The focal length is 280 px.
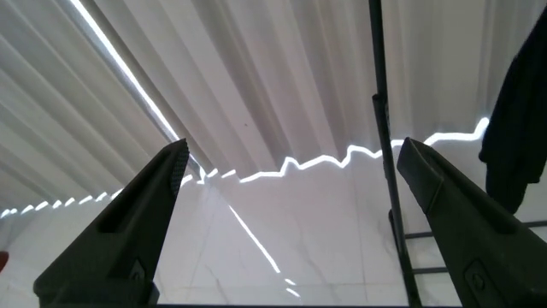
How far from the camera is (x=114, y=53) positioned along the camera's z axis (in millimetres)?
1163

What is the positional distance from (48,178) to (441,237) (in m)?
2.286

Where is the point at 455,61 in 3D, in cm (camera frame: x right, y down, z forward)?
(71.0, -36.0, 104.9)

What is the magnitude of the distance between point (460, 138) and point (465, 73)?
30.9 cm

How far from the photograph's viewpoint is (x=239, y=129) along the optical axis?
1382 millimetres

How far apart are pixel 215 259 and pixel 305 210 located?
469 mm

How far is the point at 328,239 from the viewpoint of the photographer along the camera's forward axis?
115.8 centimetres

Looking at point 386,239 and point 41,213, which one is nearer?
point 386,239

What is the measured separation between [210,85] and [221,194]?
61.9 cm

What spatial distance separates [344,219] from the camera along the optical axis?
119.6 centimetres

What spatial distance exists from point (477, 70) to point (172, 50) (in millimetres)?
1205

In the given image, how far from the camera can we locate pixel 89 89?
130.6 centimetres

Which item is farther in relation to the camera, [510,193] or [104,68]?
[104,68]

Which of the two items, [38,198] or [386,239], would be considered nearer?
[386,239]

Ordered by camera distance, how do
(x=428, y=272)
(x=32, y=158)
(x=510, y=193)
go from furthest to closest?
1. (x=32, y=158)
2. (x=428, y=272)
3. (x=510, y=193)

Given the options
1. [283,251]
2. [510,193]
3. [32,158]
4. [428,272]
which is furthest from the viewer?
[32,158]

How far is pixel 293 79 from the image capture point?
3.840ft

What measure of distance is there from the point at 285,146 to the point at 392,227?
0.631 m

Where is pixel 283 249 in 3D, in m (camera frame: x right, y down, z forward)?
(0.056, 0.404, 1.191)

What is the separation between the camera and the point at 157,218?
0.163 metres

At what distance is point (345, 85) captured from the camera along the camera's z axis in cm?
117.0

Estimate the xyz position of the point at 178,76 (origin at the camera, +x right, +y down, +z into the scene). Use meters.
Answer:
(-0.400, -0.342, 1.206)

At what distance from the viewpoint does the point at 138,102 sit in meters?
1.341
